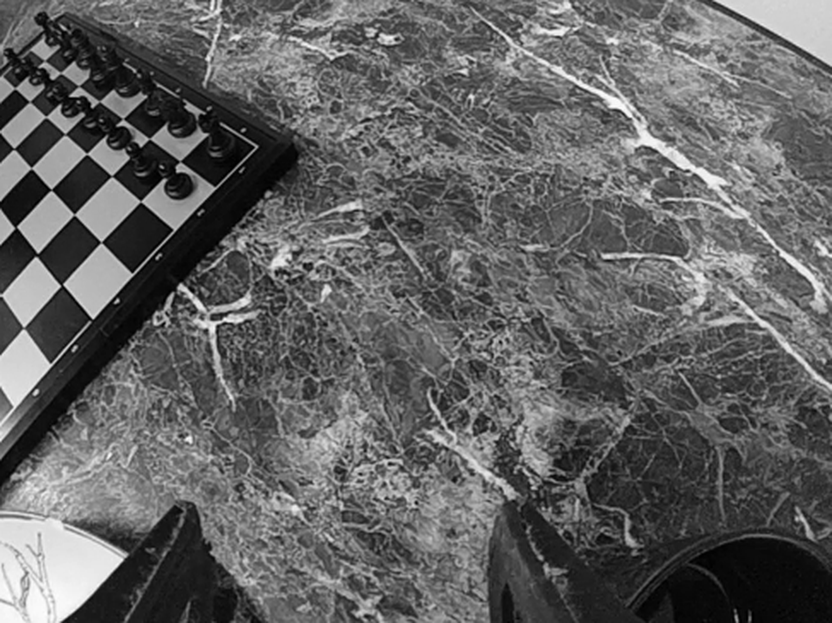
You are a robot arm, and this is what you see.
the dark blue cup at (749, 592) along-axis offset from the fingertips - 0.021 m
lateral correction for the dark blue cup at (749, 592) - right
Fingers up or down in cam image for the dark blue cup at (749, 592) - down
